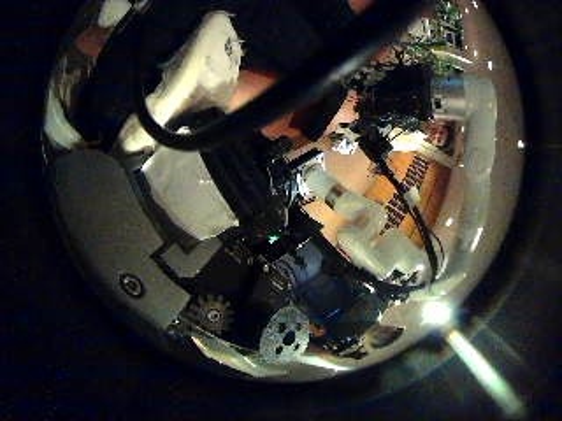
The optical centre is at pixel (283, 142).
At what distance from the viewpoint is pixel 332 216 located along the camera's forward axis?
2.928m

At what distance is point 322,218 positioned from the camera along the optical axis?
261.5 centimetres

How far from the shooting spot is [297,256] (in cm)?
32.5

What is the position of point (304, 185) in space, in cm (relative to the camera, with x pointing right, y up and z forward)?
(8.6, -17.1, 50.9)

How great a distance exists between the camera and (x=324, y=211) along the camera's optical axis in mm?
2493

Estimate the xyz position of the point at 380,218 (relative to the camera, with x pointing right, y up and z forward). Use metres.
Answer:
(0.269, -0.212, 0.280)

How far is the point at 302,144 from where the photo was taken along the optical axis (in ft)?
1.188

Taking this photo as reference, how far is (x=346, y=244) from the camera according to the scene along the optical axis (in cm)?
26.8

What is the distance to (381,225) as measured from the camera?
0.871ft

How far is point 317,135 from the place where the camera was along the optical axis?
14.37 inches

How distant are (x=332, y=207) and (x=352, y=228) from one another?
10.9 cm

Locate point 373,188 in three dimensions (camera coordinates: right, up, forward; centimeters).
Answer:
(324.6, -167.9, 405.1)

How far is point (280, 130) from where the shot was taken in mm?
305
